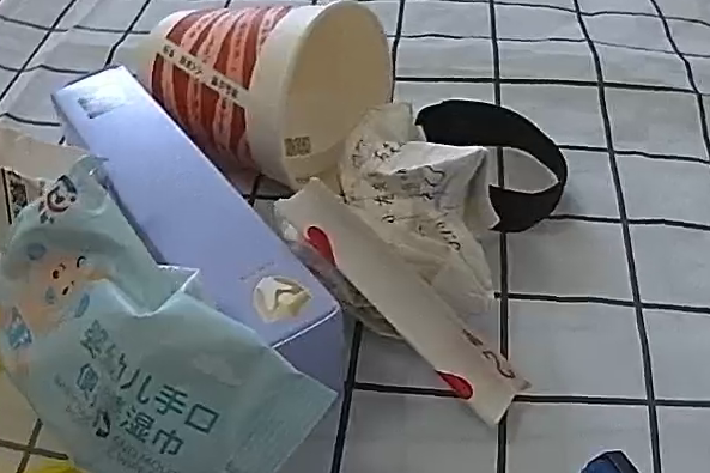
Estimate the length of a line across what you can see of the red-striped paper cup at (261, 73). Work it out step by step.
True size ≈ 6.0 cm
Endpoints: (258, 6), (266, 174)
Size in pixels = √((266 − 258)² + (174 − 6)²) = 168 px
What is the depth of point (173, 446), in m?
0.163
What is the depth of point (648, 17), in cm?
33.6
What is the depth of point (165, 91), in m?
0.269
